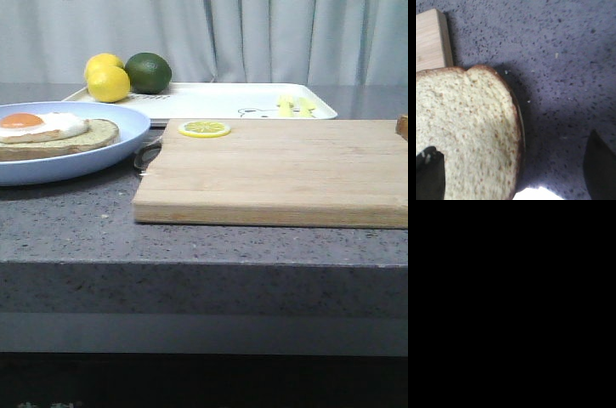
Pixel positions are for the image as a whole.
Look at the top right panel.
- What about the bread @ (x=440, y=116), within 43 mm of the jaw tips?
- Nope.
